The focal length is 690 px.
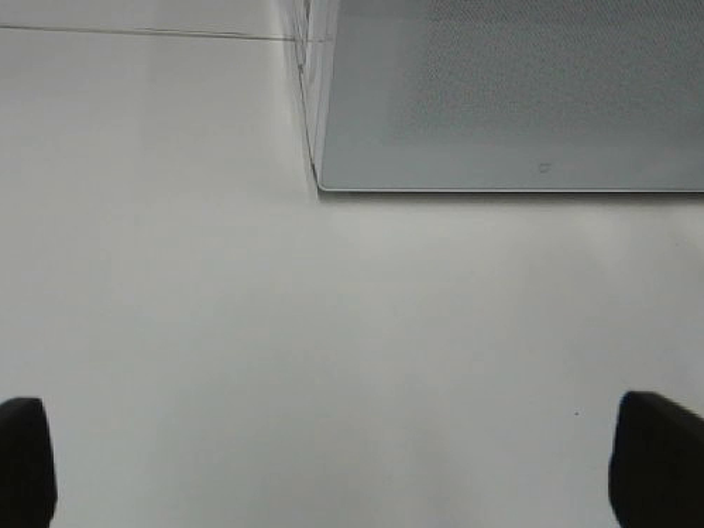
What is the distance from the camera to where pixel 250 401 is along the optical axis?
0.37 m

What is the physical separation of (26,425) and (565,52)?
0.41 m

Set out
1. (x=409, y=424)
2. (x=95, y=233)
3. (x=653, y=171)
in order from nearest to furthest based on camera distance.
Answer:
1. (x=409, y=424)
2. (x=95, y=233)
3. (x=653, y=171)

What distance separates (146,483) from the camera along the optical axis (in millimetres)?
333

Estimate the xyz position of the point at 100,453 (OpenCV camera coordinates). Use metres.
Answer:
(-0.123, 0.093, 0.341)

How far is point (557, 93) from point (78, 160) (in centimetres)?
33.4

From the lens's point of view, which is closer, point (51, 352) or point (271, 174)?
point (51, 352)

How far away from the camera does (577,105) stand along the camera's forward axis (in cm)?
47.2

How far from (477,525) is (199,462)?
0.14m

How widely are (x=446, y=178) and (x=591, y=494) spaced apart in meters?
0.24

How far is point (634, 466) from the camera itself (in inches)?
4.56

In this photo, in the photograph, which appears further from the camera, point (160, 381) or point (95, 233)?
point (95, 233)

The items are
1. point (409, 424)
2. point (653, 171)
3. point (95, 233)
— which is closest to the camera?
point (409, 424)

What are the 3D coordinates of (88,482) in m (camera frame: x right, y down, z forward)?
(-0.126, 0.104, 0.331)

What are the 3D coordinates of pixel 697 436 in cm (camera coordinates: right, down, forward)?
(4.9, 2.5, 10.2)

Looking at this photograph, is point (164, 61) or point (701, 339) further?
point (164, 61)

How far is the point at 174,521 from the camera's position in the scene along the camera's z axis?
1.056 ft

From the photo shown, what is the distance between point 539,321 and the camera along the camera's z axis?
440mm

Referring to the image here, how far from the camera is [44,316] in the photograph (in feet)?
1.30

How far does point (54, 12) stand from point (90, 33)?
0.05 meters

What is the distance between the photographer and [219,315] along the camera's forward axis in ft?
1.34

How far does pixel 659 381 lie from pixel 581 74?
19.8 centimetres

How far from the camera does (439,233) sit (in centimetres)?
48.5
